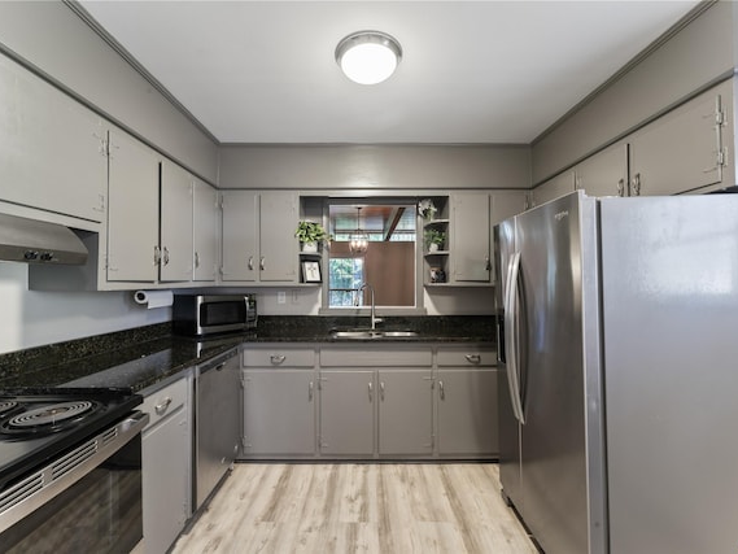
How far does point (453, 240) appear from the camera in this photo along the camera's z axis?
2989mm

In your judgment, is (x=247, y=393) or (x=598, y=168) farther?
(x=247, y=393)

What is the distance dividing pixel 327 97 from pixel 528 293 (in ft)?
5.44

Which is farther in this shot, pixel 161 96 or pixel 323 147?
pixel 323 147

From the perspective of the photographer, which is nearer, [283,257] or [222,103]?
[222,103]

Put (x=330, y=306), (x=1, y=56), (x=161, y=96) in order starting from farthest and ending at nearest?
(x=330, y=306)
(x=161, y=96)
(x=1, y=56)

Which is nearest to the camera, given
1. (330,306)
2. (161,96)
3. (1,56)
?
(1,56)

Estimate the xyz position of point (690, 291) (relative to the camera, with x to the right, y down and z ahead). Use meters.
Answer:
(1.24, 0.06, 1.38)

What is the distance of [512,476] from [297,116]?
269 cm

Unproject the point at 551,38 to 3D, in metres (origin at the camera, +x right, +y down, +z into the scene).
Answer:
(0.87, -1.14, 1.68)

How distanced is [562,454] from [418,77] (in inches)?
80.0

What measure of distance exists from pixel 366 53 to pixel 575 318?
1.51 metres

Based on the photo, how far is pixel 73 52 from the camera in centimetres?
142

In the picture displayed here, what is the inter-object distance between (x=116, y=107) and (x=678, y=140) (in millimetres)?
2677

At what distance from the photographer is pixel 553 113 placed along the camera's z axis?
8.02ft

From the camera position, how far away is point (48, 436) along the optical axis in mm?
980

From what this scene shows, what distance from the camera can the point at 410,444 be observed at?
2.64 m

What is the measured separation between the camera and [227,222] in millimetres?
2970

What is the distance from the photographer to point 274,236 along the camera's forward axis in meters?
2.99

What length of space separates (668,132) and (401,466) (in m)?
2.59

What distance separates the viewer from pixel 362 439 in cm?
264

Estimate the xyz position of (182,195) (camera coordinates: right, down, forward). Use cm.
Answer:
(-129, -56, 234)

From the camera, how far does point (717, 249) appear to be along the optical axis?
137cm
